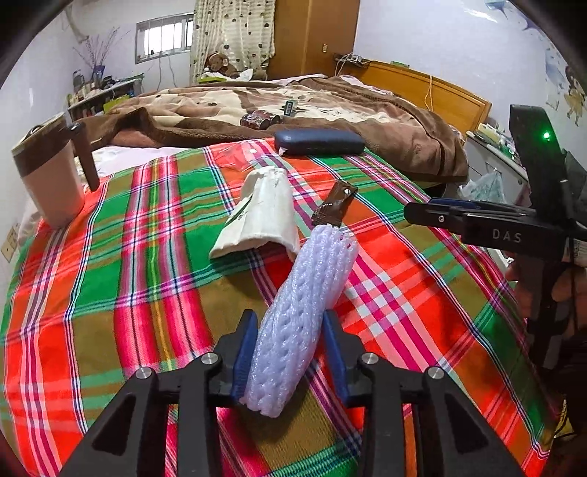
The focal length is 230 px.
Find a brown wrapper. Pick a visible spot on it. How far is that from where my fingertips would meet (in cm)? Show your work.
Where the fingertips would meet: pixel (290, 315), depth ≈ 13.1 cm
Brown wrapper: pixel (335, 209), depth ≈ 20.2 cm
Forward = object depth - fingertip depth = 20.2 - 13.1 = 7.1 cm
Right of the fingertips ≈ 4.1 cm
Down from the fingertips ≈ -7.8 cm
Straight-line distance = sqrt(forward^2 + right^2 + down^2) = sqrt(7.1^2 + 4.1^2 + (-7.8)^2) = 11.3 cm
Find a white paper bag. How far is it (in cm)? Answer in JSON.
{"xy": [264, 212], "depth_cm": 14.1}
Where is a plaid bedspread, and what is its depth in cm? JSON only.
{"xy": [146, 293], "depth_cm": 13.3}
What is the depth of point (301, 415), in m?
0.097
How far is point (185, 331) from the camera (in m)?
0.121
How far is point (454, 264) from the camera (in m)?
0.180
